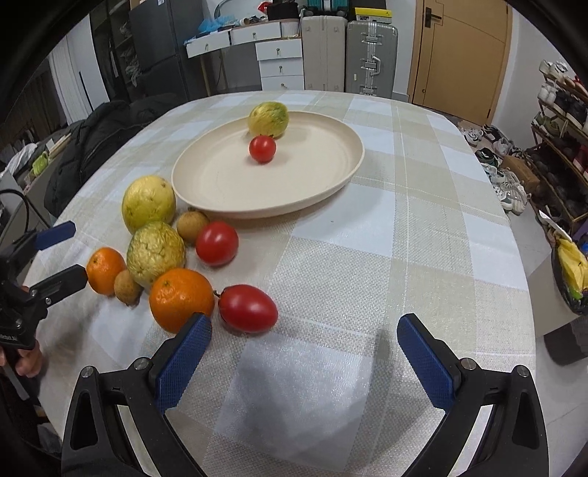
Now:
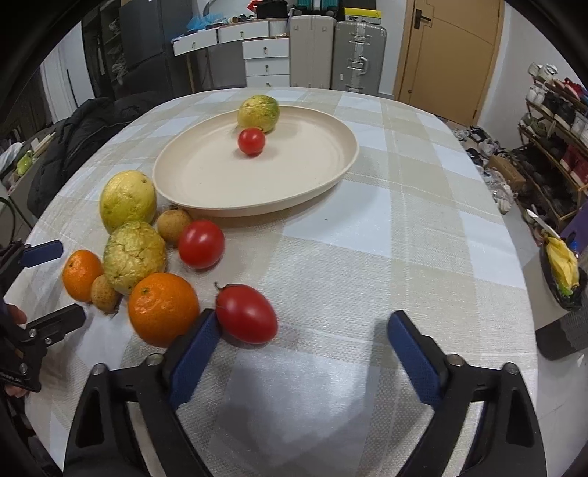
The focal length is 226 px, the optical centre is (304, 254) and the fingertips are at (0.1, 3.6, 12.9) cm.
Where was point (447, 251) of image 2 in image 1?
[447, 252]
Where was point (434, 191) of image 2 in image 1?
[439, 193]
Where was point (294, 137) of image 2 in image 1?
[304, 141]
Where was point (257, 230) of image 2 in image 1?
[268, 230]
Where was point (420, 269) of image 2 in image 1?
[420, 268]
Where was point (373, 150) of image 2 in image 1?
[380, 153]
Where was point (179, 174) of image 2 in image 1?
[195, 179]
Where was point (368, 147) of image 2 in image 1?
[375, 151]
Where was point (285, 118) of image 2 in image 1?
[295, 123]
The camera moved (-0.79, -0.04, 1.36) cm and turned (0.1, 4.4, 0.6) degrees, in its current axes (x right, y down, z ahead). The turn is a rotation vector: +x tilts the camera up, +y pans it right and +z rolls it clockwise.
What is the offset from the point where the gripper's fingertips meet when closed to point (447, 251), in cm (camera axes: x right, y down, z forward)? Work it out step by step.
Same point in image 1: (447, 252)
Lens distortion: significant, but it mostly cancels in the depth
With the camera's turn undone = (447, 252) rotated by (-0.1, -4.4, -0.6) degrees = (424, 251)
Parallax in x = 424 - 447 = -23 px
Pixels from centre = 424 - 304 = 120 px
Depth = (focal length * move right - pixels from centre * move ahead) / parallax = (226 * (-0.79) - 120 * 1.36) / (-23) = (-178.54 - 163.2) / (-23) = -341.74 / (-23) = 14.9 cm
Right of the camera: about 11.0 cm
Down from the camera: about -0.2 cm
Offset = (right, down, depth) - fingertips = (11.0, -0.2, 14.9) - (0.1, 3.6, 12.9) = (10.9, -3.8, 2.0) cm
Between the fingers? no
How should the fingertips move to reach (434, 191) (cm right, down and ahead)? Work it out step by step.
Same point in image 1: (439, 193)
Lens distortion: significant, but it mostly cancels in the depth
With the camera's turn undone = (439, 193) rotated by (-0.1, -4.4, -0.6) degrees = (416, 195)
Parallax in x = 416 - 434 = -18 px
Pixels from centre = 416 - 304 = 112 px
Depth = (focal length * move right - pixels from centre * move ahead) / parallax = (226 * (-0.79) - 112 * 1.36) / (-18) = (-178.54 - 152.32) / (-18) = -330.86 / (-18) = 18.4 cm
Right of the camera: about 12.5 cm
Down from the camera: about -6.0 cm
Offset = (right, down, depth) - fingertips = (12.5, -6.0, 18.4) - (0.1, 3.6, 12.9) = (12.4, -9.6, 5.5) cm
Between the fingers? no
